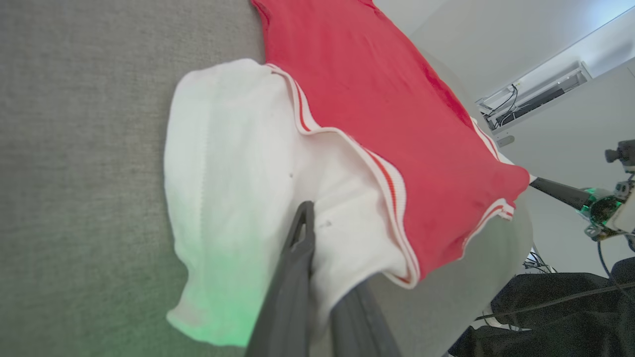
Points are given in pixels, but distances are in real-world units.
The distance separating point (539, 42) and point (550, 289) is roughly 91cm.
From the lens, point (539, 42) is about 92cm away.
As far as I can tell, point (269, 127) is 13cm from the camera.
